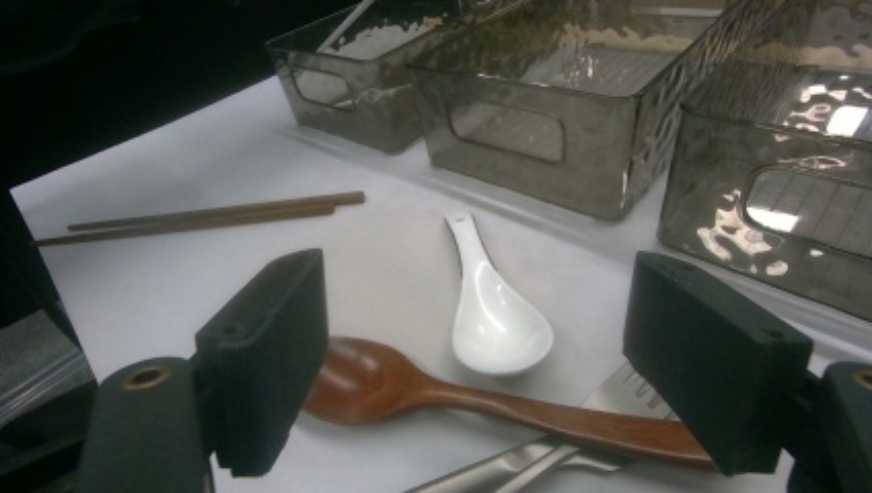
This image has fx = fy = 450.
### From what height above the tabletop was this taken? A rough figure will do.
7 inches

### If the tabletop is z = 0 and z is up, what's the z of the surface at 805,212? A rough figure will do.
2 inches

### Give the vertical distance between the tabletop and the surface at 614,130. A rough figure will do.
2 inches

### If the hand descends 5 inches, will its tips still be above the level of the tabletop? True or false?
false

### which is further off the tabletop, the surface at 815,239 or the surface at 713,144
the surface at 713,144

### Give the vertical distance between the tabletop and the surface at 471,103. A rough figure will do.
2 inches

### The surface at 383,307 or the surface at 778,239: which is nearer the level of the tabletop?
the surface at 383,307

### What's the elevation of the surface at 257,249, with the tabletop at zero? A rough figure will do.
0 inches

